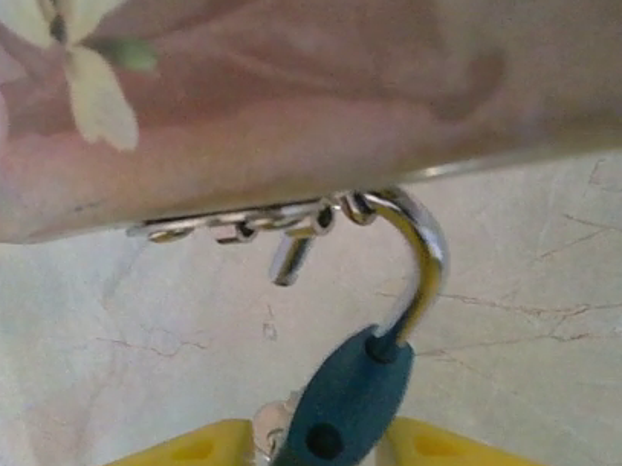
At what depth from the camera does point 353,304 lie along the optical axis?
0.507ft

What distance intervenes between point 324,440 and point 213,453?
1.5 cm

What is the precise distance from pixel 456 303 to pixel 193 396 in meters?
0.123

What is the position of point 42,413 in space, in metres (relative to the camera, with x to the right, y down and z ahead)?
(-0.149, 0.100, 0.331)

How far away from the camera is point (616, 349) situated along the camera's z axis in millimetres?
115

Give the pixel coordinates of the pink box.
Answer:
(280, 37)

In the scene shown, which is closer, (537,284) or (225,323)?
(537,284)

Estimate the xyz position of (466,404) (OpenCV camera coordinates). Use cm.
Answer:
(3.7, 4.0, 14.3)

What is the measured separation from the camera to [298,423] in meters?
0.076

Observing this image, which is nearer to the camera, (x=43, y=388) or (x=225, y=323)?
(x=225, y=323)

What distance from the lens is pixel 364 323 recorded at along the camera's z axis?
0.154 meters

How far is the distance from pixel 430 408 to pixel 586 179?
0.071 meters

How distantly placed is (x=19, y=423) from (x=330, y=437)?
352mm

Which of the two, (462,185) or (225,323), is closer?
(462,185)

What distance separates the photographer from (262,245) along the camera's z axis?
0.552 ft

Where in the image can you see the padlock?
(338, 422)

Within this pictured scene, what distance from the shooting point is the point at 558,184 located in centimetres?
11.1

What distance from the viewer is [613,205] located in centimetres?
10.7

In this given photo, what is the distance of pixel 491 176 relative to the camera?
0.120 meters
